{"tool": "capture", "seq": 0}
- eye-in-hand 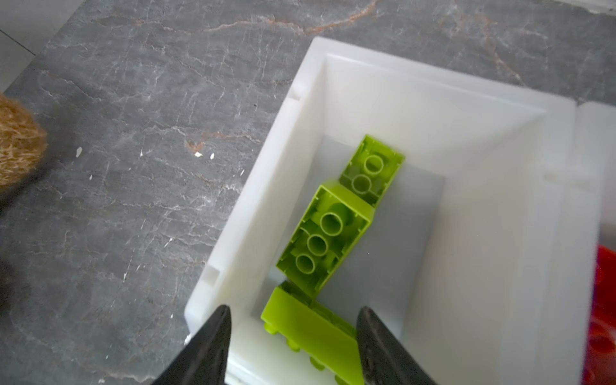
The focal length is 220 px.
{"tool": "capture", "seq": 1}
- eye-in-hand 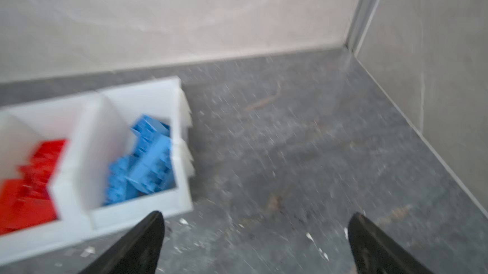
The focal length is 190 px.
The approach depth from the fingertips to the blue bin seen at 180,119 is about 15.9 cm.
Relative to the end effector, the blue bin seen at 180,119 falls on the left.
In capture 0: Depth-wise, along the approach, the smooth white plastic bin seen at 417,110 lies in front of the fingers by 6.1 cm.
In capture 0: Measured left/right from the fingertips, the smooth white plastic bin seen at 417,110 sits 6.7 cm right.
